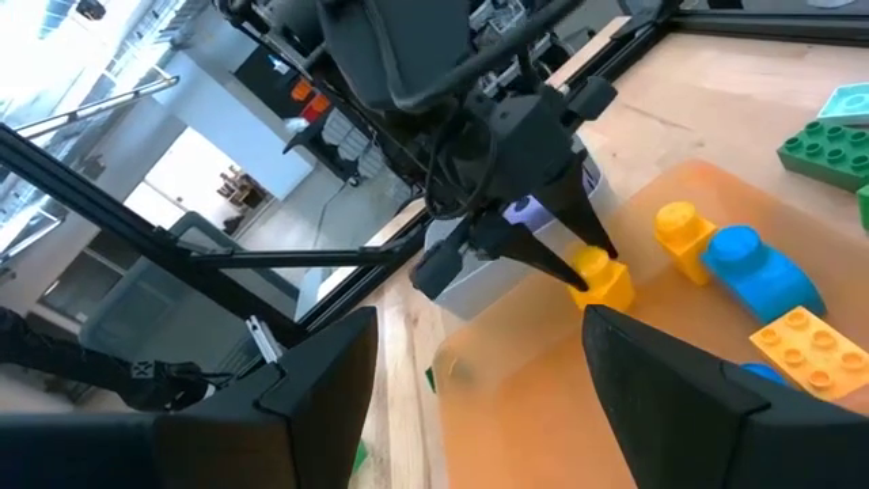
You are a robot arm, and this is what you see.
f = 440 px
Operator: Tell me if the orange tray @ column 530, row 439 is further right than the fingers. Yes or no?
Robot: yes
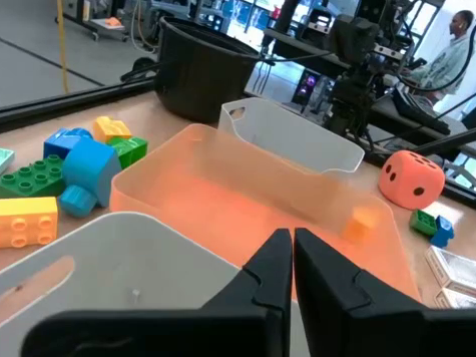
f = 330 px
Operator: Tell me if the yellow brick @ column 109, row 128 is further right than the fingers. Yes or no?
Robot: no
